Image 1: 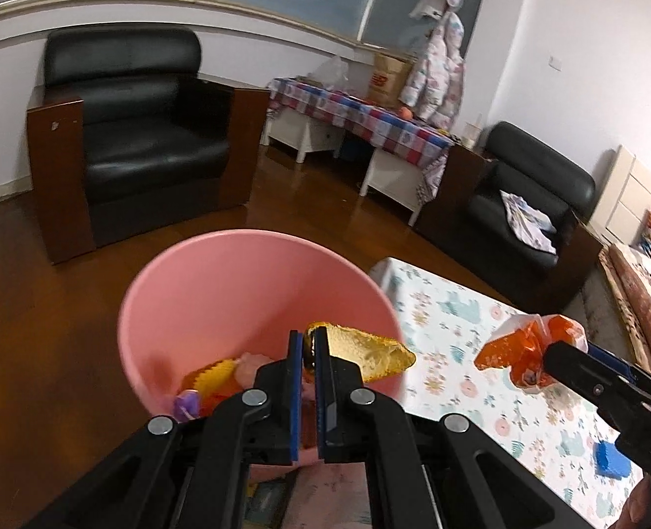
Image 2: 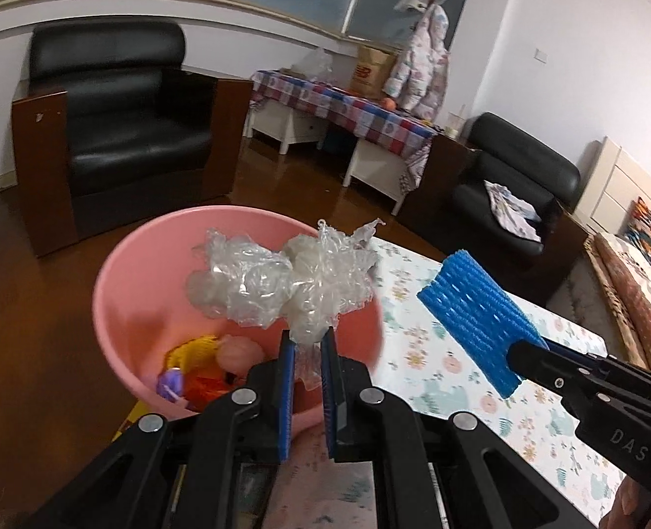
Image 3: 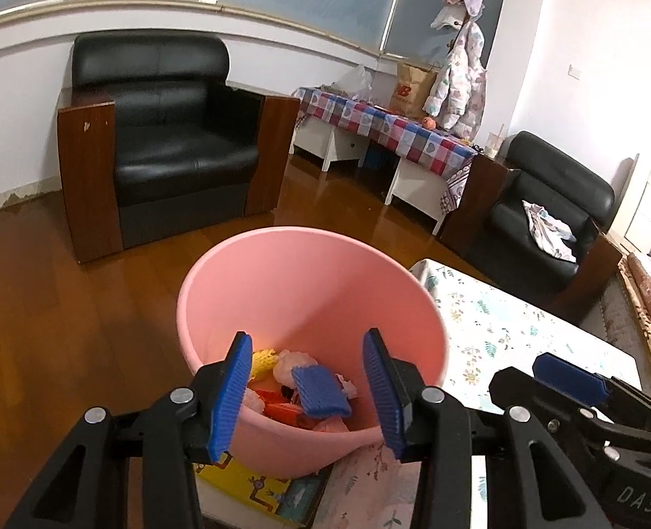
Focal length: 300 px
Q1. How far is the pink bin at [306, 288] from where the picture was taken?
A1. 0.356 m.

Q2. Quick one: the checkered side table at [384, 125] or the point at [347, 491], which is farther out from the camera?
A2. The checkered side table at [384, 125].

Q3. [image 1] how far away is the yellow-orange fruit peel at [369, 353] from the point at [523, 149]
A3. 1.954 m.

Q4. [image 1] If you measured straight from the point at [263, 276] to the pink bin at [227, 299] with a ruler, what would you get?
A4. 0.049 m.

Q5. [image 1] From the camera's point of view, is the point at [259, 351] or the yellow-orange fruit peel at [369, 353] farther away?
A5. The point at [259, 351].

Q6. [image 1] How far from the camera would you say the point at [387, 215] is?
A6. 1.708 m.

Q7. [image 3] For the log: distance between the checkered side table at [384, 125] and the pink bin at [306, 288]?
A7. 1.535 m.

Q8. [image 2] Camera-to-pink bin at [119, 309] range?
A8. 0.192 m.

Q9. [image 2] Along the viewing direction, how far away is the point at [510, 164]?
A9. 1.534 m.

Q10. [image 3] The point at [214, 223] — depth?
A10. 1.167 m.

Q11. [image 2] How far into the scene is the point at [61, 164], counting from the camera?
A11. 0.593 m.

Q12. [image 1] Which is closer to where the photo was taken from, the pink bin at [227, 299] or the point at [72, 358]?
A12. The pink bin at [227, 299].

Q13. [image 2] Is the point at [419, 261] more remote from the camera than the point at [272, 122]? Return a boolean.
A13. False

